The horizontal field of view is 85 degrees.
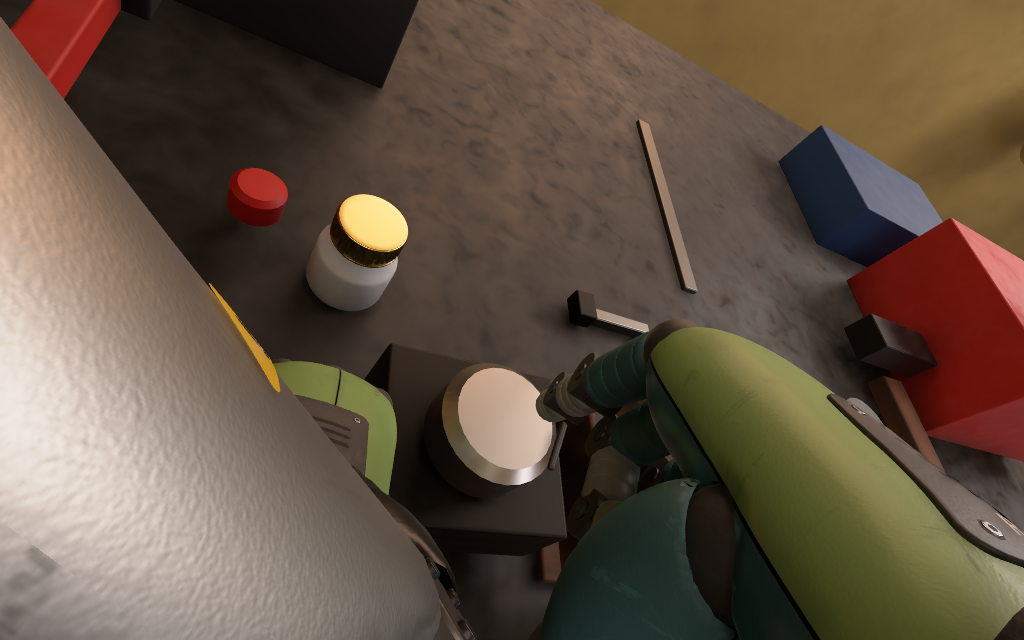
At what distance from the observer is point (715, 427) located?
10.0 cm

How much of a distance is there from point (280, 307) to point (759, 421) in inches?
13.64

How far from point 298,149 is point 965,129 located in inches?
118.44

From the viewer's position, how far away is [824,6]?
6.442ft

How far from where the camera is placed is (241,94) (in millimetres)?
458

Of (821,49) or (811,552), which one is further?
(821,49)

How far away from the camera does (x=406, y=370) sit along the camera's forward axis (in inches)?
12.37

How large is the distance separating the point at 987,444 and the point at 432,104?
0.886 metres

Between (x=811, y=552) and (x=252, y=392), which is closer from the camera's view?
(x=252, y=392)

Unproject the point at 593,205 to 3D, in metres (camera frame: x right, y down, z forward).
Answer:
(0.092, -0.130, 0.637)

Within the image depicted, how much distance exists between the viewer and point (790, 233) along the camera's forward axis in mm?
880

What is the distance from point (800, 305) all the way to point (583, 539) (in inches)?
30.21

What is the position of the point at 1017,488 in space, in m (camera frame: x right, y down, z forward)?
(0.737, 0.246, 0.819)

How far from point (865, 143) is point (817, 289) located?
6.986ft

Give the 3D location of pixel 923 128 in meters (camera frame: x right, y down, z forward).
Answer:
(1.780, -0.828, 2.430)

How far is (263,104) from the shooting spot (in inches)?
18.27

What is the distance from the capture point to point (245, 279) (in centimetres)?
37.6

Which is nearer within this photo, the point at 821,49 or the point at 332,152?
the point at 332,152

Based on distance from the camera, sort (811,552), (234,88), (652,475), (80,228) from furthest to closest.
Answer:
1. (234,88)
2. (652,475)
3. (811,552)
4. (80,228)

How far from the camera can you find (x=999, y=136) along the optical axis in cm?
248.9

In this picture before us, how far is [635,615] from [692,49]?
233.0 cm

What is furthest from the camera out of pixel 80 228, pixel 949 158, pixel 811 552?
pixel 949 158

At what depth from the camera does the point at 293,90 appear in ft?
1.608
